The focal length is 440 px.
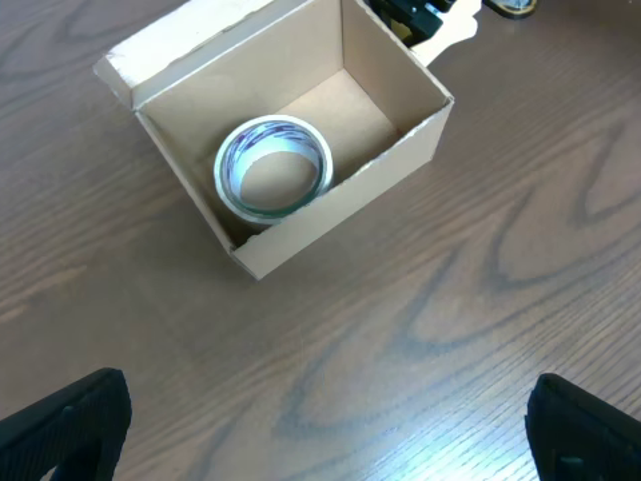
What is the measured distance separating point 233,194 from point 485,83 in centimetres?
26.5

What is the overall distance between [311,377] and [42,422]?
300 mm

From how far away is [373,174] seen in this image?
32.4 cm

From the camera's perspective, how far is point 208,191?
1.325ft

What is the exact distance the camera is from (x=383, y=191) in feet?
1.294

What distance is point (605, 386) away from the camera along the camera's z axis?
33.9 cm

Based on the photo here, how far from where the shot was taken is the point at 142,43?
420 millimetres

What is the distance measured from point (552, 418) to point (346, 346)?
28.2 centimetres

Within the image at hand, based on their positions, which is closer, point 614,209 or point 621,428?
point 621,428

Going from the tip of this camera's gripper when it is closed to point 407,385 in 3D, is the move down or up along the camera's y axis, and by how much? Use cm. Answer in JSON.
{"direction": "down", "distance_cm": 8.3}

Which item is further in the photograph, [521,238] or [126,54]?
[126,54]

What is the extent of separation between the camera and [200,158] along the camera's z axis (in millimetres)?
413

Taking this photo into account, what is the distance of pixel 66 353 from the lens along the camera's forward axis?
0.374m

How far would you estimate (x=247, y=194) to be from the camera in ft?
1.323

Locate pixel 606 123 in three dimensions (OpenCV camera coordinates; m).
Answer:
(0.268, -0.109, 0.399)

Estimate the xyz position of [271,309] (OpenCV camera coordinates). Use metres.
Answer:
(-0.042, 0.059, 0.373)

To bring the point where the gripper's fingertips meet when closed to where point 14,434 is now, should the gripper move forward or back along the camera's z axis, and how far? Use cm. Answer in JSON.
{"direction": "back", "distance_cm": 3.0}

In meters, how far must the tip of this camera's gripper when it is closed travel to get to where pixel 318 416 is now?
0.274

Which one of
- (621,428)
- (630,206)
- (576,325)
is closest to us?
(621,428)

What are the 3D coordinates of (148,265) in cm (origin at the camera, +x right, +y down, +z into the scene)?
(-15.4, 2.2, 39.0)

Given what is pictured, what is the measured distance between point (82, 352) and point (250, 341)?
0.147 meters

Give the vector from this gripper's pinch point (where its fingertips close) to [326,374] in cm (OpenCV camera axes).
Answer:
(0.5, 7.6, 26.0)

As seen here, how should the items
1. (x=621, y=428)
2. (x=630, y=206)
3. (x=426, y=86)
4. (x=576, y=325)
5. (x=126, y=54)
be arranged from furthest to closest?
(x=126, y=54), (x=630, y=206), (x=576, y=325), (x=426, y=86), (x=621, y=428)

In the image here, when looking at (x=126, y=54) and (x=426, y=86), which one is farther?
(x=126, y=54)

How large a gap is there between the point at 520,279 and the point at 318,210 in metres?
0.186

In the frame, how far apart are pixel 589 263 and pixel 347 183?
0.227 m

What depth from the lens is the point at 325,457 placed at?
1.112 feet
